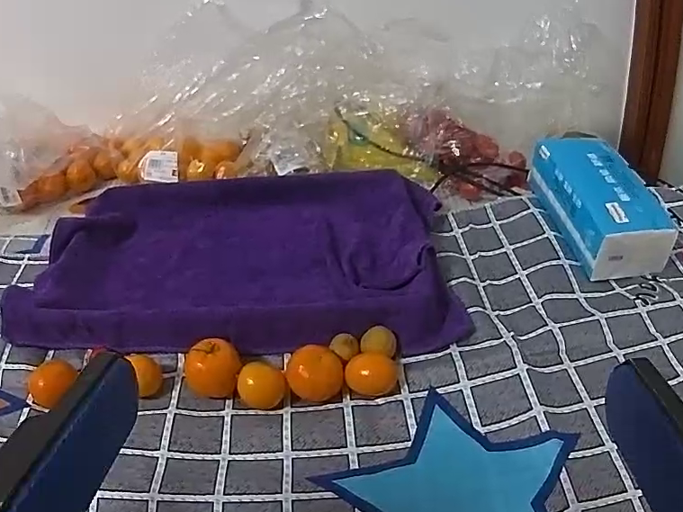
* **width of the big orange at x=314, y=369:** 0.040 m
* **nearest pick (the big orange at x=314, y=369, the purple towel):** the big orange
